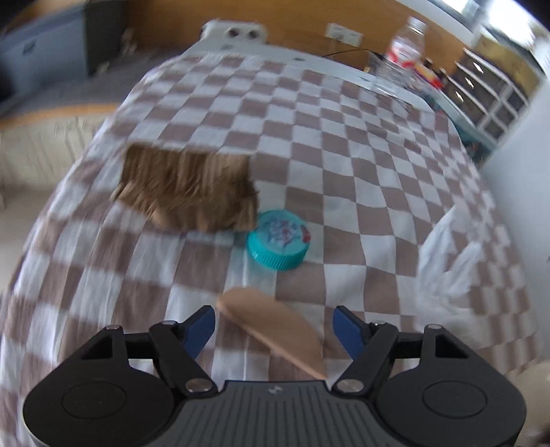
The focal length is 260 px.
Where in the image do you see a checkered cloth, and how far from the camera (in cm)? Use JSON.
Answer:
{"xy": [343, 137], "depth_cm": 31.4}

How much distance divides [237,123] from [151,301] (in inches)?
8.92

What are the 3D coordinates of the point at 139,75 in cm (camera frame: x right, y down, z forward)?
(-51.5, -67.1, 70.7)

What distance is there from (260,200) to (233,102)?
0.18 meters

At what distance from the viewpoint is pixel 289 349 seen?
6.09 inches

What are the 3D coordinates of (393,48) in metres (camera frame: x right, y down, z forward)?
(0.232, -0.395, 0.341)

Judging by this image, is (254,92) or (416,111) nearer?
(254,92)

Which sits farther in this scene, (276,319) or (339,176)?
(339,176)

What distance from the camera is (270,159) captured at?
0.844 feet

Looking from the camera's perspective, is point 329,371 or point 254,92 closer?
point 329,371

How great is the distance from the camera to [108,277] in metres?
0.16

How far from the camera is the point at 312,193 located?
245 millimetres

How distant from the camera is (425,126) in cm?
42.3

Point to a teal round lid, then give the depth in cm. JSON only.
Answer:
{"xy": [278, 238], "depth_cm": 19.1}

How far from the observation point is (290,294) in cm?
18.5

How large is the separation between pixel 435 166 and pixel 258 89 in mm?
315

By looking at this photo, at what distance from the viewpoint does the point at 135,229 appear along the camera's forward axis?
0.600ft

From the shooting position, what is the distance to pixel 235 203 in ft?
0.62

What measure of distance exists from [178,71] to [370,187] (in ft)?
1.17
